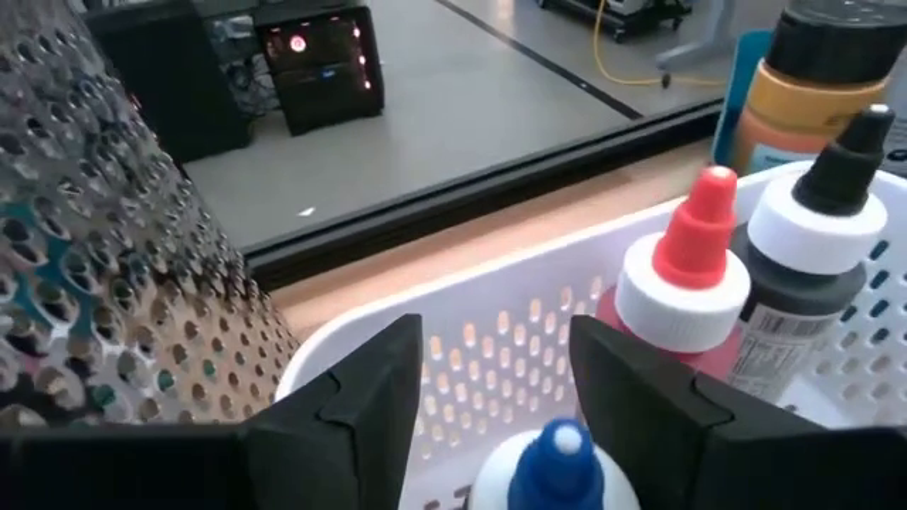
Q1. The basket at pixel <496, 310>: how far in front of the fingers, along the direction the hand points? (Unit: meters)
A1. 0.027m

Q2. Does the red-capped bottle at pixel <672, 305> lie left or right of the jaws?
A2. right

